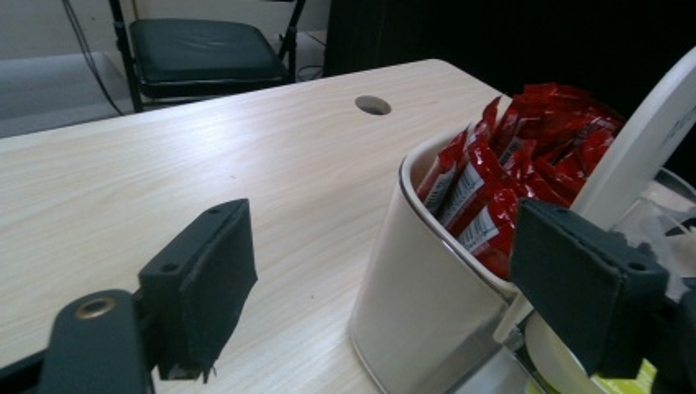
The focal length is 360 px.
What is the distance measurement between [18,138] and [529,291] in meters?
0.41

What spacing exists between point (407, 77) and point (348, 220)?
13.14 inches

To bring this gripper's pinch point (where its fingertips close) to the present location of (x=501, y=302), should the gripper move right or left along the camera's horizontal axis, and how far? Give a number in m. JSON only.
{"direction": "right", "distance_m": 0.041}

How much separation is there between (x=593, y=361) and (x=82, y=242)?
0.30 m

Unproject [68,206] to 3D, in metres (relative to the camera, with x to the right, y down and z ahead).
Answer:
(-0.215, 0.007, 0.272)

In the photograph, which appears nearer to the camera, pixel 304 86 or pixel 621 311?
pixel 621 311

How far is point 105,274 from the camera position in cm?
23.8

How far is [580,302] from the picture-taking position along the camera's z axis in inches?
2.77

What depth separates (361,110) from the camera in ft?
1.50

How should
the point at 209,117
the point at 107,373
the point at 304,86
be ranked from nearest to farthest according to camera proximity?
the point at 107,373 → the point at 209,117 → the point at 304,86

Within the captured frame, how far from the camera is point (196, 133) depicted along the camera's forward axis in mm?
362

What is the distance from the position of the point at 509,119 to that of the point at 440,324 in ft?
0.35

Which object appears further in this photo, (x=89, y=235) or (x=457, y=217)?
(x=89, y=235)

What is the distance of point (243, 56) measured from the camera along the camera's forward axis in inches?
39.52

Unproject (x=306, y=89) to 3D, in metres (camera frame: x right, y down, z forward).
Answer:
(-0.056, -0.143, 0.471)

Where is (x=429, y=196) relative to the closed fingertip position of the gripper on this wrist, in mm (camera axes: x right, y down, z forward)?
(23, -8, 29)

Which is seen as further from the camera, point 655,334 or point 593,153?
point 593,153

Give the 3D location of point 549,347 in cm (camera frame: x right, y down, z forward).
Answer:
(8.3, 6.2, 14.7)

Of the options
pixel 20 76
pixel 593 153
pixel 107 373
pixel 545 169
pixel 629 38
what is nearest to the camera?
pixel 107 373

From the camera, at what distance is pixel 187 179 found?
31.5 centimetres

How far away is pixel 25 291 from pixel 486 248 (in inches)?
10.66

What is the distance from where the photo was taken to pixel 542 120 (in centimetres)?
17.3

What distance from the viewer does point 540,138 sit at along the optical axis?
170 millimetres

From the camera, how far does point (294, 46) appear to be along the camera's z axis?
1.05m

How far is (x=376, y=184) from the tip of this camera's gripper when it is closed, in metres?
0.25

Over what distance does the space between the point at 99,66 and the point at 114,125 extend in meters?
1.28

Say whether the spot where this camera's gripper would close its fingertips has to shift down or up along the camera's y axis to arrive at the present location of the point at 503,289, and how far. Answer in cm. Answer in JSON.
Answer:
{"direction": "down", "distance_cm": 2.3}
